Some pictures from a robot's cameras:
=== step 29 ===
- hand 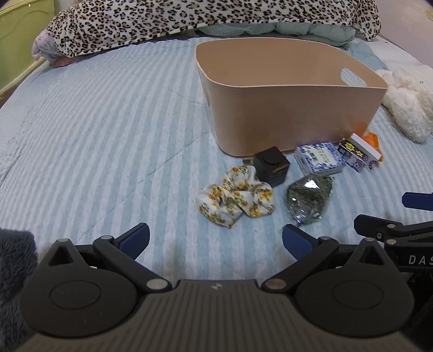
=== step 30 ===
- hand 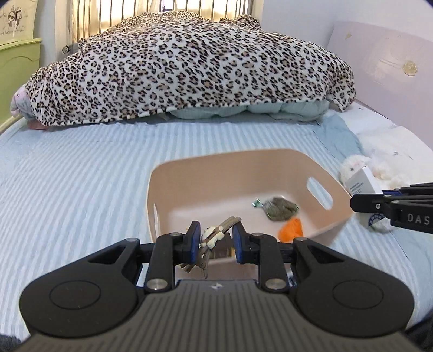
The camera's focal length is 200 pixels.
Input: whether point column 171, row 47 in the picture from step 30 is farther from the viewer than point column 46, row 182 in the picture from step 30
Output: Yep.
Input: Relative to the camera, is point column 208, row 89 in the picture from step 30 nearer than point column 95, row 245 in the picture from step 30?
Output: Nope.
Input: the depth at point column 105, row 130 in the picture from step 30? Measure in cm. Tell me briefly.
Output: Approximately 61.6 cm.
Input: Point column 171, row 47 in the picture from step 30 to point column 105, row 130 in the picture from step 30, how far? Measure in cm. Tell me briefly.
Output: I get 36.4 cm.
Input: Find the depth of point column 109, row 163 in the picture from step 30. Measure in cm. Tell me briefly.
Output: Its depth is about 47.6 cm.
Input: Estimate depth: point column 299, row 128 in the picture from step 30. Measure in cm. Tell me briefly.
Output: Depth: 72.1 cm.
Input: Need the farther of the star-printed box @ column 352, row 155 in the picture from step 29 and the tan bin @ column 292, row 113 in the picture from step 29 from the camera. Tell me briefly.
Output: I'd go with the star-printed box.
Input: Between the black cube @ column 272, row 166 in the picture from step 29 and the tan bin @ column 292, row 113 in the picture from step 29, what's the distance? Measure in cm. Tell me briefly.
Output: Close to 6.7 cm.
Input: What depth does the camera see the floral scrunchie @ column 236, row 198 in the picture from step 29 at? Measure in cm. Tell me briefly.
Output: Estimated at 21.2 cm.
